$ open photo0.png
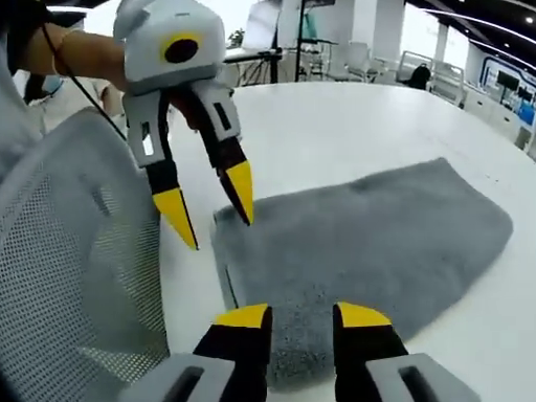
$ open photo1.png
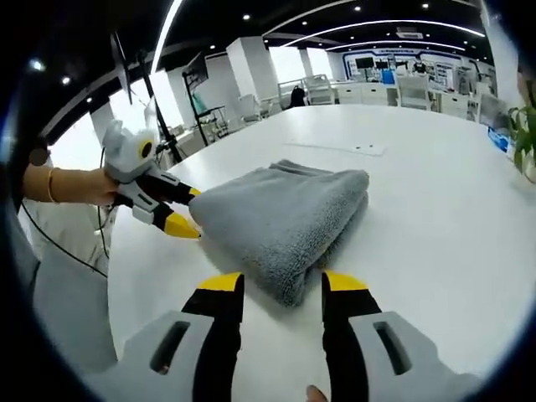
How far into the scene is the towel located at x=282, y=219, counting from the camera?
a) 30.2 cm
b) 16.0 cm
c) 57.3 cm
b) 16.0 cm
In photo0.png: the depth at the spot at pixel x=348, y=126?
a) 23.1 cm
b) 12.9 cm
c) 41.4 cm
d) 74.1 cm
c) 41.4 cm
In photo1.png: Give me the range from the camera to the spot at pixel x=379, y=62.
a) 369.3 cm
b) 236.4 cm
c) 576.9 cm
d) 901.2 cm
a) 369.3 cm
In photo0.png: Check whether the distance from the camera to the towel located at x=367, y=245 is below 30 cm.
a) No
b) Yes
b) Yes
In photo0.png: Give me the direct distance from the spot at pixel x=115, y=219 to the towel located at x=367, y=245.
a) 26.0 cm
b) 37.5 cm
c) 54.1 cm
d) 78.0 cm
a) 26.0 cm
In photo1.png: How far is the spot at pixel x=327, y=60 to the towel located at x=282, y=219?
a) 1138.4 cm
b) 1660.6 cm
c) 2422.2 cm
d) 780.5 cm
d) 780.5 cm
